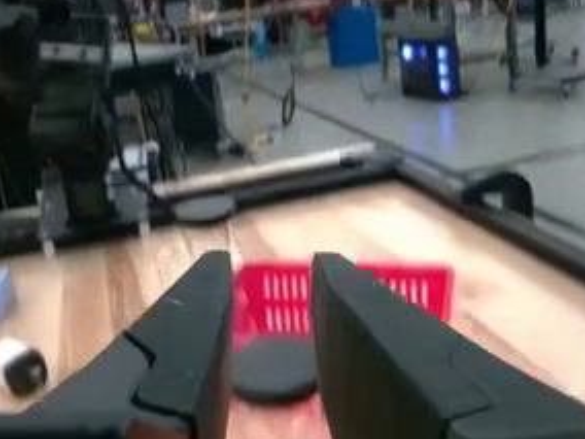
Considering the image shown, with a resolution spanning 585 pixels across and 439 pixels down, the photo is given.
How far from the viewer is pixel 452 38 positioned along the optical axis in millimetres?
4849

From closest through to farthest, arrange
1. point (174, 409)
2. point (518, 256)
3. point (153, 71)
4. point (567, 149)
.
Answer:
point (174, 409)
point (518, 256)
point (153, 71)
point (567, 149)

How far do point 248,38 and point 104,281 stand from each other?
445.4 centimetres

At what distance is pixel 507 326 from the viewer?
1.655 feet

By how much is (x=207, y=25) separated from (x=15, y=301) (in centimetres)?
435.1

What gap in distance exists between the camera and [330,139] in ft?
13.711

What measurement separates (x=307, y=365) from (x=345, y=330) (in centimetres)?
21.2

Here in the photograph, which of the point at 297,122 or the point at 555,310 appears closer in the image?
the point at 555,310

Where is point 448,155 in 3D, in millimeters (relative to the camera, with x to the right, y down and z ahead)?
(840, -358, 3795)

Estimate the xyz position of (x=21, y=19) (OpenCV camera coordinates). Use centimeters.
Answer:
(-19.8, -14.6, 45.9)

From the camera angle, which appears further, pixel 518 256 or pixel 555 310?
pixel 518 256

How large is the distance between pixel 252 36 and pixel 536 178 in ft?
7.959

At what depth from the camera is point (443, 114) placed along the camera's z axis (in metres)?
4.661

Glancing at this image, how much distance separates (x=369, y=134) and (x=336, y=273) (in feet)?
14.129

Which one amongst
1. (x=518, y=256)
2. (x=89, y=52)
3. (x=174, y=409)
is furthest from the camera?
(x=518, y=256)

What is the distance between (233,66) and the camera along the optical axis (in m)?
4.998

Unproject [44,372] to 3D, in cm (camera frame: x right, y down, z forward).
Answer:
(-17.7, 10.9, 46.8)

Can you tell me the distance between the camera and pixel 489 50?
5450 millimetres

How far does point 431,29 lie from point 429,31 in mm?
39

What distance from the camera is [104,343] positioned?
0.529 meters

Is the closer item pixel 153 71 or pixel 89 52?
pixel 89 52

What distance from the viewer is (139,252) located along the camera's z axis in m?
0.700

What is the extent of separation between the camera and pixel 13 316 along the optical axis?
1.918ft
